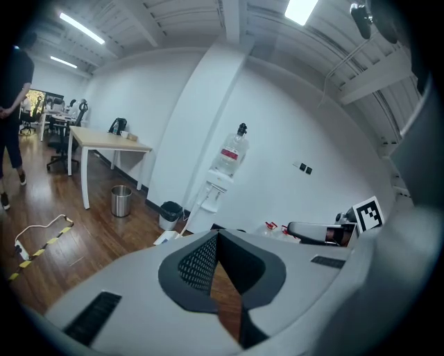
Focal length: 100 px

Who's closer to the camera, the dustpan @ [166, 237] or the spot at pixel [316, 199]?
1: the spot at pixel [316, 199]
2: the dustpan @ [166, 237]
2
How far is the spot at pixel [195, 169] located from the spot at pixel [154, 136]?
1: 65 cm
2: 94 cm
2
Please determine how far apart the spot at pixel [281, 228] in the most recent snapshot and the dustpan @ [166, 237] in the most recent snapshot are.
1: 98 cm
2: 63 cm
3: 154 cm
3
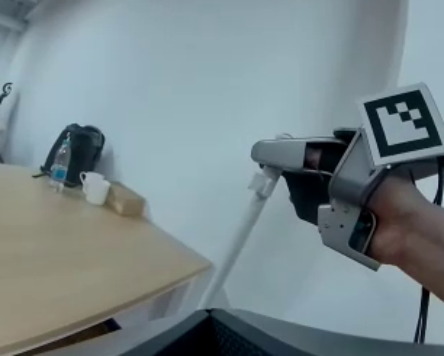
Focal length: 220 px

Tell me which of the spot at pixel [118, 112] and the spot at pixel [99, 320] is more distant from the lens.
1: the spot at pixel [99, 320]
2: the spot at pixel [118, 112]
2
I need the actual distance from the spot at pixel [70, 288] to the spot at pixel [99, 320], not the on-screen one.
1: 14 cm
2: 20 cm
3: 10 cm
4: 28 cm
3
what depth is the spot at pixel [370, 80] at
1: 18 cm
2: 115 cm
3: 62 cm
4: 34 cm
3
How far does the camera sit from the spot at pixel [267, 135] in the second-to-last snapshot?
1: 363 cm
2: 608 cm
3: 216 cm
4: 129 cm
4
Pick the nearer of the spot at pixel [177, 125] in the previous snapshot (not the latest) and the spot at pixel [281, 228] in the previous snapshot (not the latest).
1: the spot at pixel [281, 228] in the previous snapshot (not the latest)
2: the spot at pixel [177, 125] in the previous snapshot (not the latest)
2
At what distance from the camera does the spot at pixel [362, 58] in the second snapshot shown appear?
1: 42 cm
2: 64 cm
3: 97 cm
2
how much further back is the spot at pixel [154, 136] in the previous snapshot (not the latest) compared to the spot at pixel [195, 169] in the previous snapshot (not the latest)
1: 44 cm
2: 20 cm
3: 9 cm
2
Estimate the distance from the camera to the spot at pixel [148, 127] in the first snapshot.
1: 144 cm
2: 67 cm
1
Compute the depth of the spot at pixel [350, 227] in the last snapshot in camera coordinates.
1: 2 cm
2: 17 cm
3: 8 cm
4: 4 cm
2
